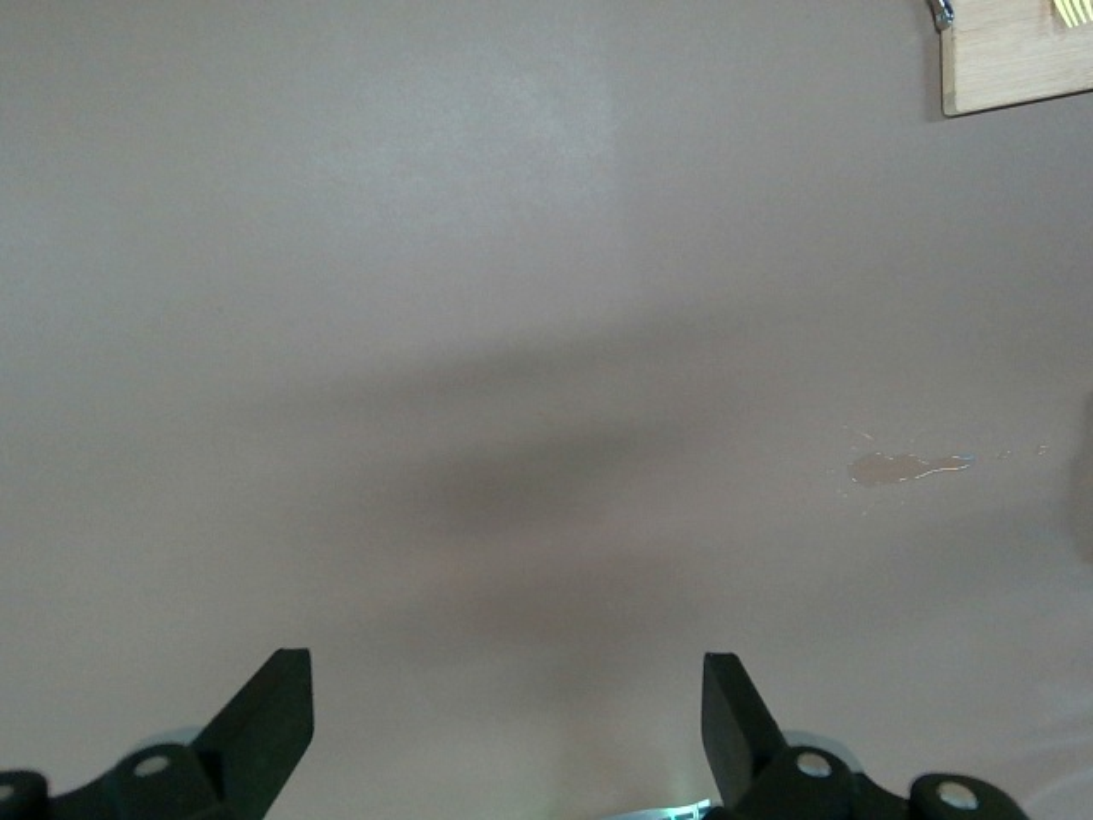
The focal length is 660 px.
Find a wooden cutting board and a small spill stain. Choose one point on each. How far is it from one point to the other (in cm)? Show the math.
Wooden cutting board: at (1011, 52), depth ≈ 49.0 cm
Small spill stain: at (878, 468), depth ≈ 57.7 cm
Gap in the image plane ≈ 32.2 cm
Depth gap = 57.7 - 49.0 = 8.7 cm
Distance = √(gap in the image plane² + depth gap²) = √(32.2² + 8.7²) = 33.4 cm
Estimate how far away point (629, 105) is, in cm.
48.1
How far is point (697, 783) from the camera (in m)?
0.660
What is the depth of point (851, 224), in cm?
51.7
